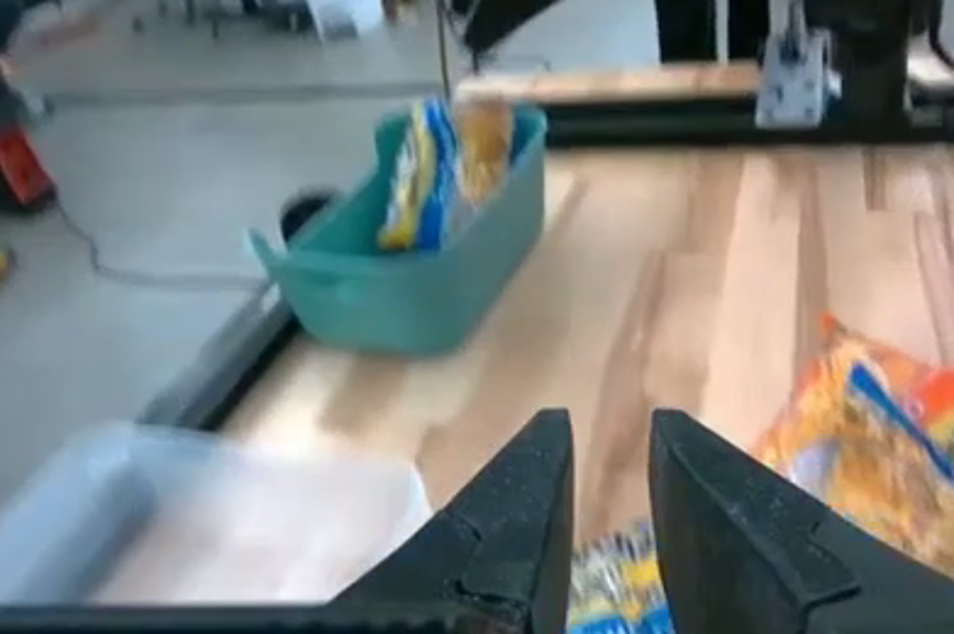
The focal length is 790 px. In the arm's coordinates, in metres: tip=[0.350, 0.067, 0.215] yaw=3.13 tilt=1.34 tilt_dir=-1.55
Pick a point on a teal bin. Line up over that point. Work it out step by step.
Teal bin: pixel (376, 301)
Spot straight below the gripper: below the picture
Error right in the picture: about -0.128 m
Error up in the picture: about 0.300 m
Picture right, in the arm's axes = (cos(yaw), sin(yaw)) = (cos(3.13), sin(3.13)) = (-1.000, 0.012)
Picture up, in the arm's axes = (-sin(yaw), cos(yaw)) = (-0.012, -1.000)
Move = error right * picture right + error up * picture up = -0.128 * (-1.000, 0.012) + 0.300 * (-0.012, -1.000) = (0.124, -0.302) m
Target = tip + move = (0.350, 0.067) + (0.124, -0.302) = (0.474, -0.235) m
Distance to move = sqrt(0.124^2 + (-0.302)^2) = 0.326 m
Lined up before moving (within 0.02 m)? 0.326 >= 0.02, so no
